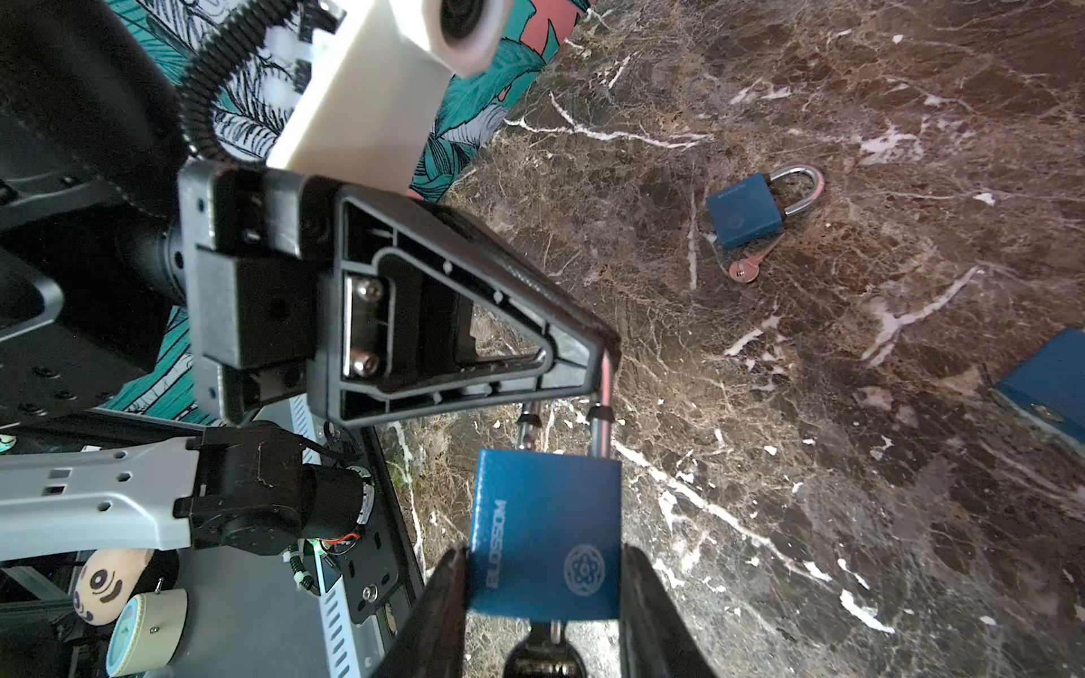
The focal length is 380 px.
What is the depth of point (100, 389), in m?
0.15
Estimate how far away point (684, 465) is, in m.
0.25
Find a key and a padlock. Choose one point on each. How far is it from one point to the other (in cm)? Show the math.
Key: at (743, 272), depth ≈ 26.9 cm
Padlock: at (747, 213), depth ≈ 26.8 cm
Gap in the image plane ≈ 3.9 cm
Depth gap = 26.9 − 26.8 = 0.1 cm
Straight-line distance = √(gap in the image plane² + depth gap²) = √(3.9² + 0.1²) = 3.9 cm
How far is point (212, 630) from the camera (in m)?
0.47
